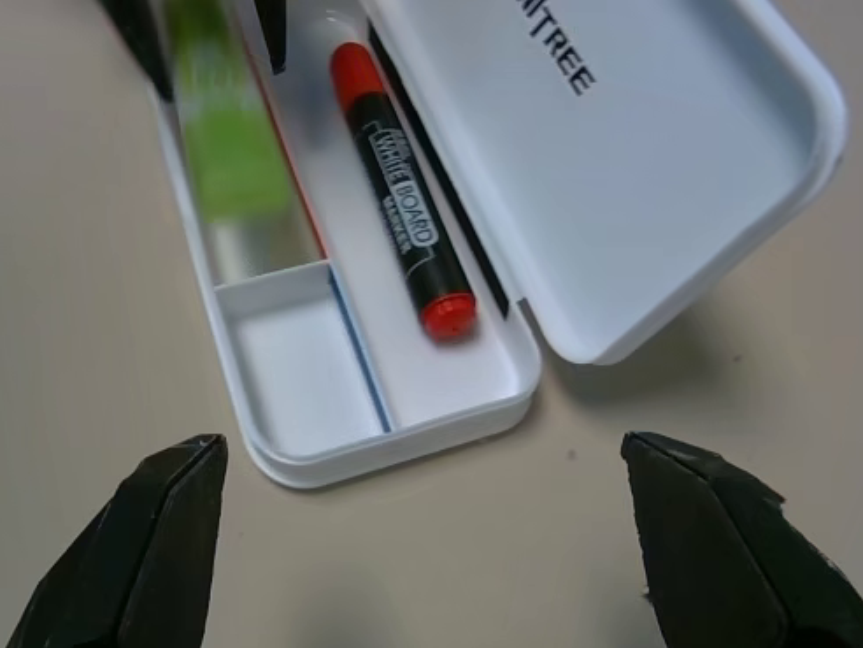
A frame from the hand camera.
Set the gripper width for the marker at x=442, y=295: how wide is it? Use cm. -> The marker at x=442, y=295: about 1.6 cm.
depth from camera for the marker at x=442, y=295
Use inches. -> The marker at x=442, y=295 sits about 8.1 in away.
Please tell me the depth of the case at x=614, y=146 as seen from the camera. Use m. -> Its depth is about 0.185 m.
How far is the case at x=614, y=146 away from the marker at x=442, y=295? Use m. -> Close to 0.061 m.
